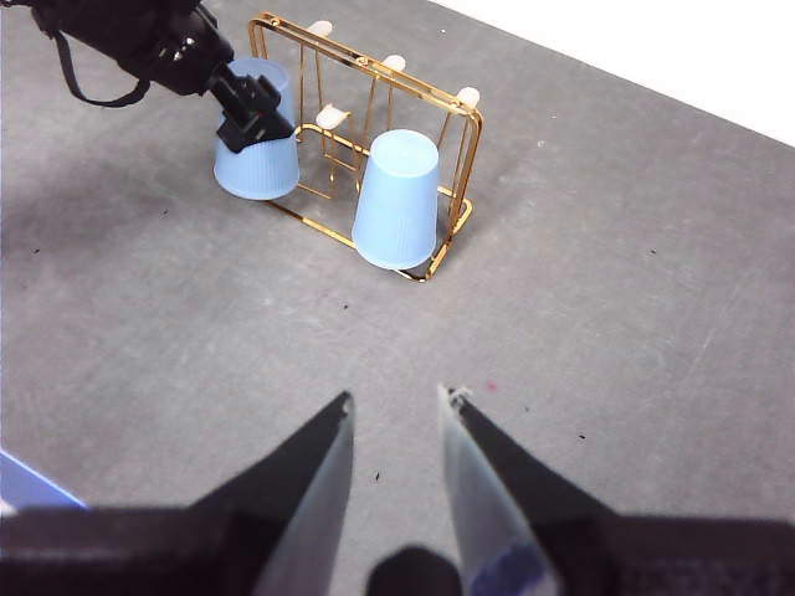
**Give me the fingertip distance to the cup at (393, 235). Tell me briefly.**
36.3 cm.

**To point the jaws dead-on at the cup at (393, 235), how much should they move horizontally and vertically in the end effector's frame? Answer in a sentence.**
The gripper should go 1.1 cm to the left and 5.5 cm down.

